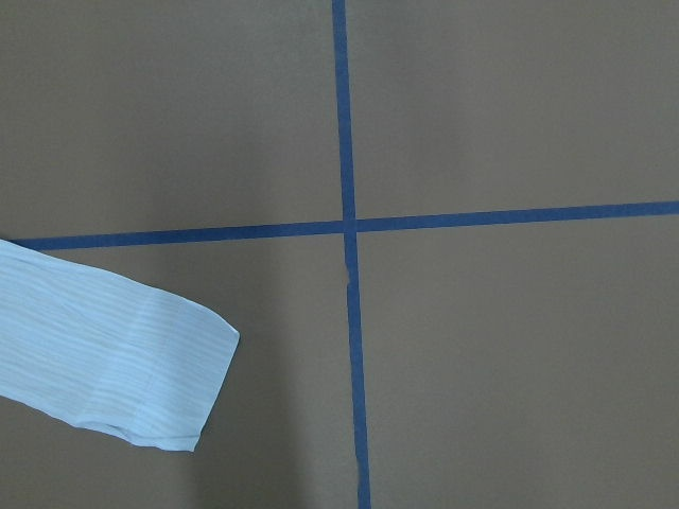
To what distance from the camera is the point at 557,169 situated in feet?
1.233

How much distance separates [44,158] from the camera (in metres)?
0.377

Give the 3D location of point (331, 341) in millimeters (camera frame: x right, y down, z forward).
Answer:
(-7, 69, 379)

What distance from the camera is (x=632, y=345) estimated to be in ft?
1.241

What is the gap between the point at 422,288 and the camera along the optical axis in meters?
0.378

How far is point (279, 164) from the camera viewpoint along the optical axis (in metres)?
0.376

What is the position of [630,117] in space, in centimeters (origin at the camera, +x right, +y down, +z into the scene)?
(22.2, -10.4, 37.5)

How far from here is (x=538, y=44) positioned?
37.4 cm

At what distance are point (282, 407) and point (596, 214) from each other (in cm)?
28.4

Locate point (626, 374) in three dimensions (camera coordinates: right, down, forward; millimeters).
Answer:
(221, 94, 379)

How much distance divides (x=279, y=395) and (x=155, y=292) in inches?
4.90

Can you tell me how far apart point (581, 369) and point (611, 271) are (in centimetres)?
7.9

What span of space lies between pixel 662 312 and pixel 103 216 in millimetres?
438

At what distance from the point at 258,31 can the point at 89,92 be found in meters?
0.138

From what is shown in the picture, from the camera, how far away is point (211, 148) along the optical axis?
1.235 feet

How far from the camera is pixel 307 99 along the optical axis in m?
0.375

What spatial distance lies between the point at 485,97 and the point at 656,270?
0.188 metres

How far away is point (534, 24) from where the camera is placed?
0.374m
